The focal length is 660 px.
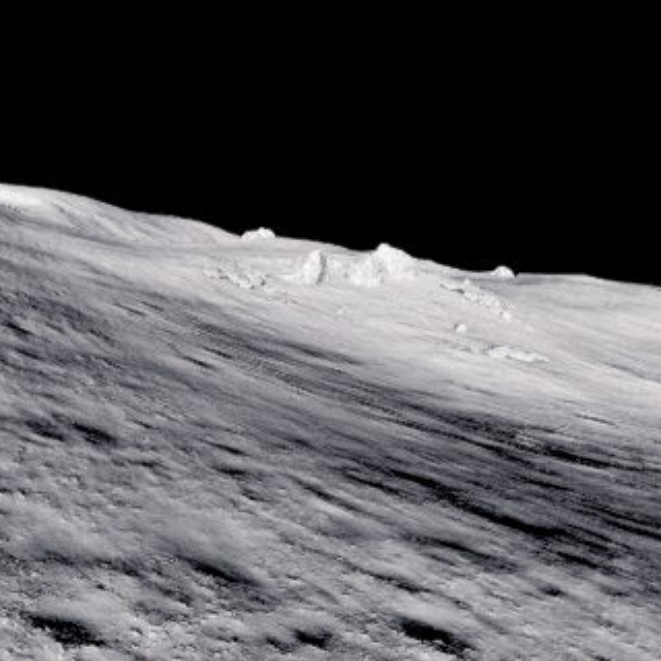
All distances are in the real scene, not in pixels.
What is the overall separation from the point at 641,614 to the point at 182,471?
6576 mm

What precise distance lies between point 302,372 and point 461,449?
7.08m

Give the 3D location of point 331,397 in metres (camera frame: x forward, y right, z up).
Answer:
(19.17, -0.03, -1.93)

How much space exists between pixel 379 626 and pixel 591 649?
2.67m

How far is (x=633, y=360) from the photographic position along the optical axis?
154ft

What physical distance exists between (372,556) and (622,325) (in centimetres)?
5845

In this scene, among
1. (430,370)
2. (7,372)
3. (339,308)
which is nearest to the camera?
(7,372)

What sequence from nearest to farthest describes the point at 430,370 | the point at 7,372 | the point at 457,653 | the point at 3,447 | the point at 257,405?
1. the point at 457,653
2. the point at 3,447
3. the point at 7,372
4. the point at 257,405
5. the point at 430,370

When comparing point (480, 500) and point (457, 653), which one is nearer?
point (457, 653)

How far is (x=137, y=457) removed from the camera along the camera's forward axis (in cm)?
972

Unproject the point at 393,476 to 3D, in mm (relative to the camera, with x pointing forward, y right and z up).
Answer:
(12637, 1140, -2732)

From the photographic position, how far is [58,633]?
17.9 feet

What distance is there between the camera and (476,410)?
82.9ft

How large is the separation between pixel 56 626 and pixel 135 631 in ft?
2.18

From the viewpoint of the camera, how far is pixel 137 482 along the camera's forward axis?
886cm

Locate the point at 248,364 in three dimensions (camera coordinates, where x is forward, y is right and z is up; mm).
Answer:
(20836, -2641, -1079)

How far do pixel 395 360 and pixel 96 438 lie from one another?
23.3 meters

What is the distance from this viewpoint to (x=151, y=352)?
17.6m

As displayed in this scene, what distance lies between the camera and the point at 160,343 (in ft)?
63.7

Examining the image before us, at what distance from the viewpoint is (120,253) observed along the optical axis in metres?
40.8

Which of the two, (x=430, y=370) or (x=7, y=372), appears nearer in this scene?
(x=7, y=372)

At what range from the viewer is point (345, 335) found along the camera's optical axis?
35108 mm

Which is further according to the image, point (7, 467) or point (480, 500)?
point (480, 500)
